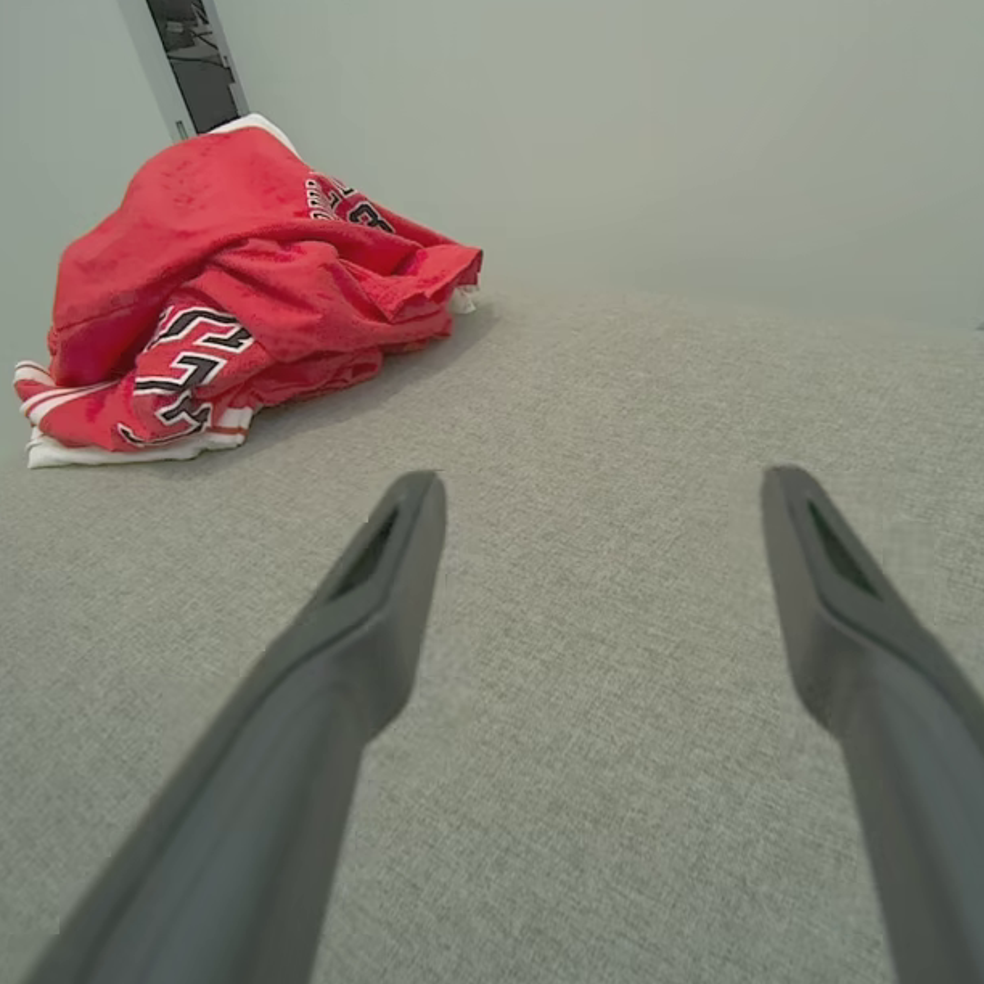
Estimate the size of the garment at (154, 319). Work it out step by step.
Real size ≈ 22.6 cm
Edge pixels: (16, 390), (379, 206)
Size in pixels = √((379 - 16)² + (390 - 206)²) = 407 px
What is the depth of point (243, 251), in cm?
38.2
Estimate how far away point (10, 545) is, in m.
0.368
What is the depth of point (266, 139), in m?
0.465
